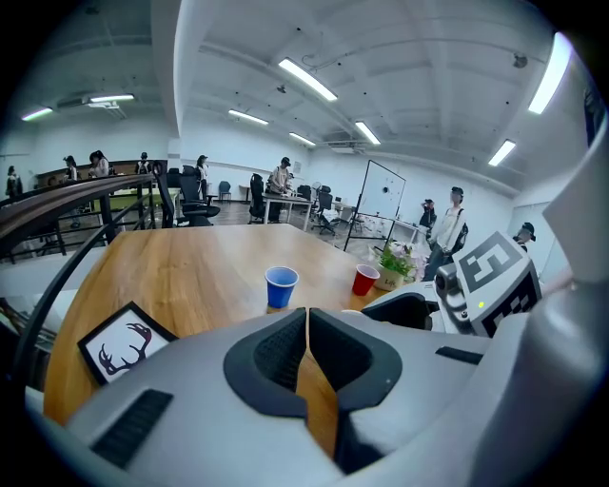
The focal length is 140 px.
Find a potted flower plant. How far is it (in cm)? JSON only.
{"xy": [396, 266], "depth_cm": 42.7}
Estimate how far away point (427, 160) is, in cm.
333.6
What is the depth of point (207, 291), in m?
0.298
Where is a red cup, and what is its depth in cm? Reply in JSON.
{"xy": [366, 274], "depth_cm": 42.3}
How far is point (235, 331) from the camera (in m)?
0.067
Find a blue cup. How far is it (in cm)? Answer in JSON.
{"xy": [282, 280], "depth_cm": 33.4}
